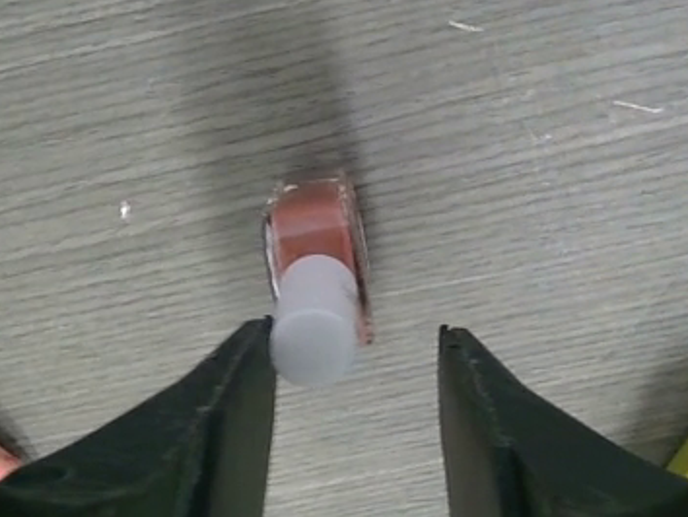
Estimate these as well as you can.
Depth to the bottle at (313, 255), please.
approx. 15.9 centimeters

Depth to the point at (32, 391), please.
approx. 21.0 centimeters

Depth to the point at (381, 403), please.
approx. 21.1 centimeters

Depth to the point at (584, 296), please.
approx. 20.0 centimeters

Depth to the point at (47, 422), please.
approx. 21.3 centimeters

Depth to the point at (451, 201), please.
approx. 19.3 centimeters

